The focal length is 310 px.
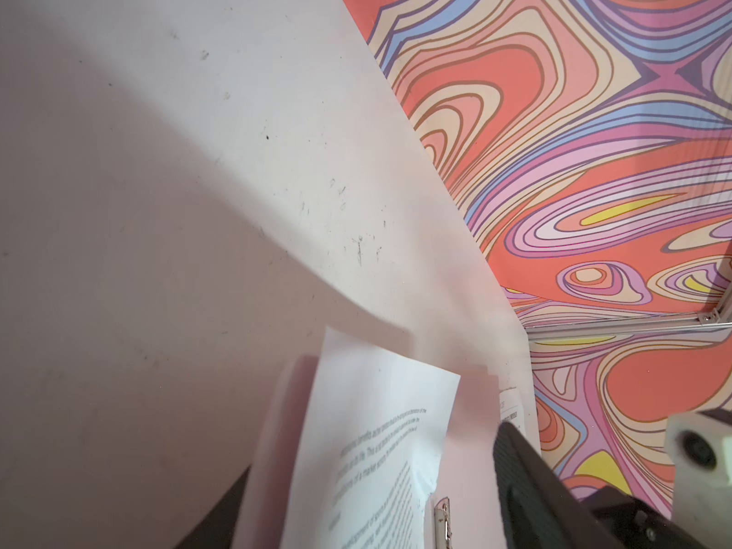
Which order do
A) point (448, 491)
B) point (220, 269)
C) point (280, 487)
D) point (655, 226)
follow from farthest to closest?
point (655, 226) → point (448, 491) → point (220, 269) → point (280, 487)

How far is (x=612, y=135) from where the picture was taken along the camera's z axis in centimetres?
39.0

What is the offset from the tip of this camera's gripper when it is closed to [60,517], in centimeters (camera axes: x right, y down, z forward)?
(-9.4, 1.5, 0.2)

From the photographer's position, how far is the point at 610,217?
20.06 inches

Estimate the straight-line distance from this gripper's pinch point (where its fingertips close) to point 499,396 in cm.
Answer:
49.0

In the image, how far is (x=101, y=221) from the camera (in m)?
0.114

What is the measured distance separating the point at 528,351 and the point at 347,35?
2.652 ft

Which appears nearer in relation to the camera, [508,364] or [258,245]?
[258,245]

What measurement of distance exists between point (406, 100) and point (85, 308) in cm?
38.7

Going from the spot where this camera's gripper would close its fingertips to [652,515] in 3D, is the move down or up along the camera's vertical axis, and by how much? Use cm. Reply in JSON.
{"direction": "down", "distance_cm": 11.5}

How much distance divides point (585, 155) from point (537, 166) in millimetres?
64

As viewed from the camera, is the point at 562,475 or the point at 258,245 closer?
the point at 258,245

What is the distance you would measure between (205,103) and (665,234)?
73.1 cm

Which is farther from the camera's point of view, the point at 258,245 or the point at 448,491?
the point at 448,491

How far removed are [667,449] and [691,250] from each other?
1.854 feet

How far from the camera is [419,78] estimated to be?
0.367 metres

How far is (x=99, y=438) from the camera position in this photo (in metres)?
0.105

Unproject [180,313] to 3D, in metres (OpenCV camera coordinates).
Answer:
(-0.073, 0.014, 0.130)

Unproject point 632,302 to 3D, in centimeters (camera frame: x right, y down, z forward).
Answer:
(67.5, 6.6, 71.9)

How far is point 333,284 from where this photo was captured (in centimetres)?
20.5

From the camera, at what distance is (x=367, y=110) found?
285 millimetres

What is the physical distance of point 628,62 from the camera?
0.319 m

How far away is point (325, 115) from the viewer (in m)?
0.231

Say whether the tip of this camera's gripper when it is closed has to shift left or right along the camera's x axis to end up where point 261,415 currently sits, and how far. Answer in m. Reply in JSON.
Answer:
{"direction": "left", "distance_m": 0.056}

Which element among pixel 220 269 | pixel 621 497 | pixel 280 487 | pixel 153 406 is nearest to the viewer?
pixel 280 487

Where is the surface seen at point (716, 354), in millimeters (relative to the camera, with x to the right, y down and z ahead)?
(835, 179, 662)

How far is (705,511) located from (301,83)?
0.379m
